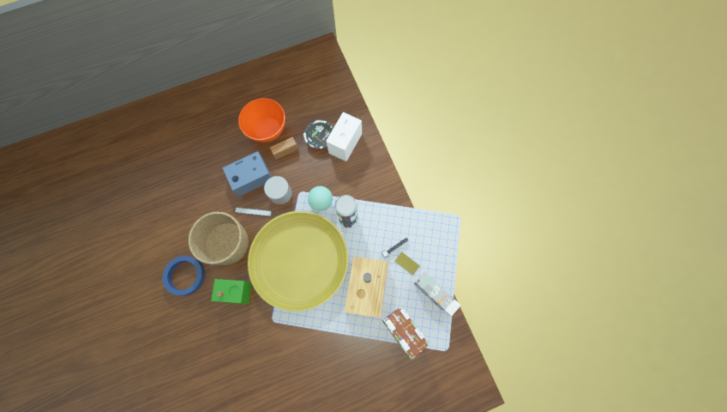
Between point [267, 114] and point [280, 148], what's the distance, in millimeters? 131mm.
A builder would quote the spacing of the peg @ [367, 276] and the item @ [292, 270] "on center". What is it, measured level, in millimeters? 185mm.
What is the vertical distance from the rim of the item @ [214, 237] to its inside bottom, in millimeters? 79mm.
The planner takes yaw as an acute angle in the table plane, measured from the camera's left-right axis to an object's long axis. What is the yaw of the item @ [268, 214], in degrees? 7 degrees.
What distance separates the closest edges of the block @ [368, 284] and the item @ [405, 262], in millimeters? 19mm.
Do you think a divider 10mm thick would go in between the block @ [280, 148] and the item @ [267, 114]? Yep.
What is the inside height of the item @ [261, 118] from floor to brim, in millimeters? 63mm.
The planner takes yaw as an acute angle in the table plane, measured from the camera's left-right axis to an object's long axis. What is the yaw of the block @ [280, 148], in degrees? 27 degrees.
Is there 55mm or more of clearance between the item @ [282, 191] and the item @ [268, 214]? Nope.
